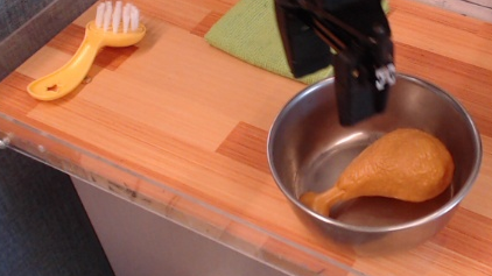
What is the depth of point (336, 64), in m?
0.351
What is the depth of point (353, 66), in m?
0.341
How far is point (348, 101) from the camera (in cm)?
35.8
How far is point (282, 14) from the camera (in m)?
0.389
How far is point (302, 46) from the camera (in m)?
0.405
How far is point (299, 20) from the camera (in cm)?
39.4
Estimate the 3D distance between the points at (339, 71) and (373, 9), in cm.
3.5
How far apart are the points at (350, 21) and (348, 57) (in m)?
0.017
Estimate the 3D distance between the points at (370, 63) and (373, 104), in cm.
4.2
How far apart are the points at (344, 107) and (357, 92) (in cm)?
1.7
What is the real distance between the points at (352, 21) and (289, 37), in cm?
7.2
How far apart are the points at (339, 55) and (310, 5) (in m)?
0.031
